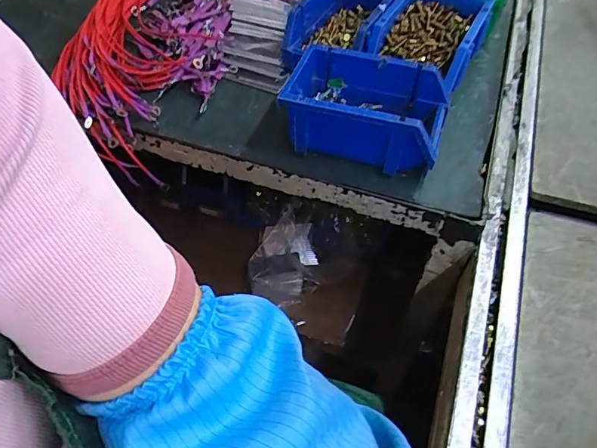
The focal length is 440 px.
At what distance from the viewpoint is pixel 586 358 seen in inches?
14.46

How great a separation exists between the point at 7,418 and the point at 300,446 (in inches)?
4.58

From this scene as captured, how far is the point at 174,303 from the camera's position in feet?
0.650

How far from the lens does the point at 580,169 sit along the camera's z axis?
19.46 inches

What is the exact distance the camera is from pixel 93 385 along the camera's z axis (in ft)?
0.578

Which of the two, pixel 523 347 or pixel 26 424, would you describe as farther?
pixel 523 347

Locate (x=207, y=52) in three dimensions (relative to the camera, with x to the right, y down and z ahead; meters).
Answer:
(-0.114, -0.214, 0.553)

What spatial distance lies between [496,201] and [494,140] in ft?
0.302

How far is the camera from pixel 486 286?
40.8cm

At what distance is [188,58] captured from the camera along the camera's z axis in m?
0.544

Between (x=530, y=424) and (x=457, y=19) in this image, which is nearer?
(x=530, y=424)

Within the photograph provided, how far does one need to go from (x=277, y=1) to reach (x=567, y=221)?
462 millimetres

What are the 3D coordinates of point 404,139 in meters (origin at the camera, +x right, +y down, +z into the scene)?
(0.101, -0.080, 0.421)

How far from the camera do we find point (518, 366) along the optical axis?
36.4 centimetres

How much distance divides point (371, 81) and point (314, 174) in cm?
12.5

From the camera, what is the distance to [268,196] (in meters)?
0.922

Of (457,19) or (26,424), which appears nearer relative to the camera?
(26,424)

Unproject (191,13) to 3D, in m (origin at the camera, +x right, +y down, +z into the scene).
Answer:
(-0.152, -0.298, 0.625)

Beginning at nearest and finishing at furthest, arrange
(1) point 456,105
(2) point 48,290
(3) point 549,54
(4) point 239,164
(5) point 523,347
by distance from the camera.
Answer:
(2) point 48,290 < (5) point 523,347 < (4) point 239,164 < (1) point 456,105 < (3) point 549,54

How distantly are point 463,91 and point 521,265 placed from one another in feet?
0.820

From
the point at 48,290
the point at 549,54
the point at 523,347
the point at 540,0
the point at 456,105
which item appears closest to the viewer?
the point at 48,290

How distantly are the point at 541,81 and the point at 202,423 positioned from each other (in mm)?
615

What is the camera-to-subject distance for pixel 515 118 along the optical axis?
22.15 inches
